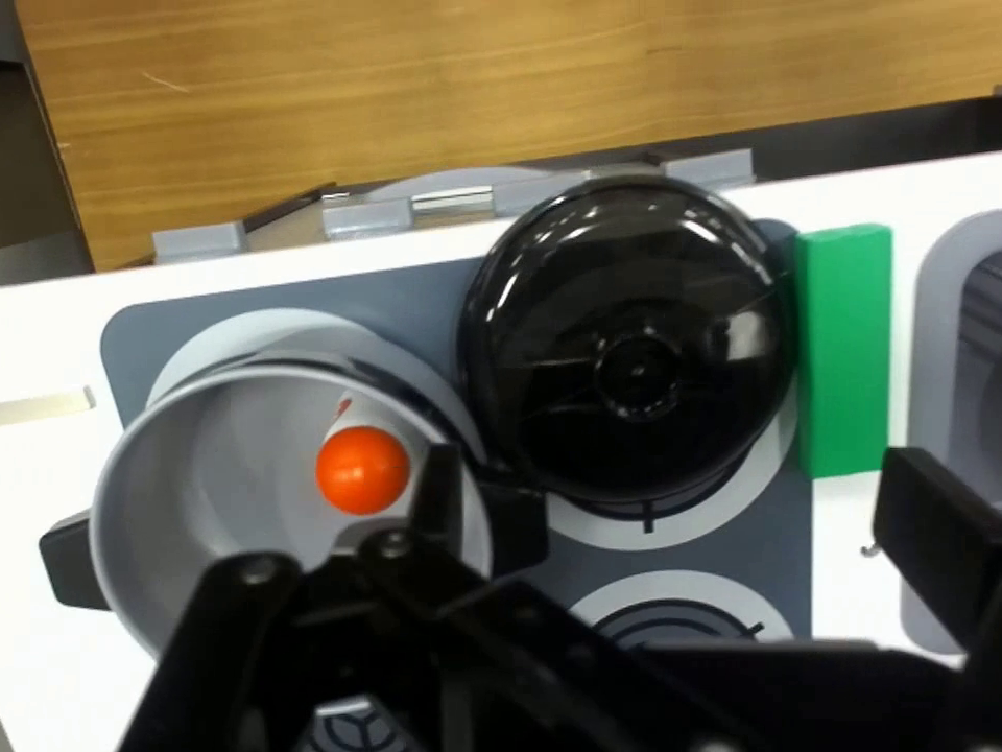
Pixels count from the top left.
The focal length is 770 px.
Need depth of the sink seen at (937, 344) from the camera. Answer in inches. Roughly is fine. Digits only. 11
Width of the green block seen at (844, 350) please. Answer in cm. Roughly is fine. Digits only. 3
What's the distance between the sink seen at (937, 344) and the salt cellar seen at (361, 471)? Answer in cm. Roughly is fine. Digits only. 21
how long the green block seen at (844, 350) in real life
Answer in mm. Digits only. 92
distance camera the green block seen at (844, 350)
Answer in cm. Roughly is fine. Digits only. 27
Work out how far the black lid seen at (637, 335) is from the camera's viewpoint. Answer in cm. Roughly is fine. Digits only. 27
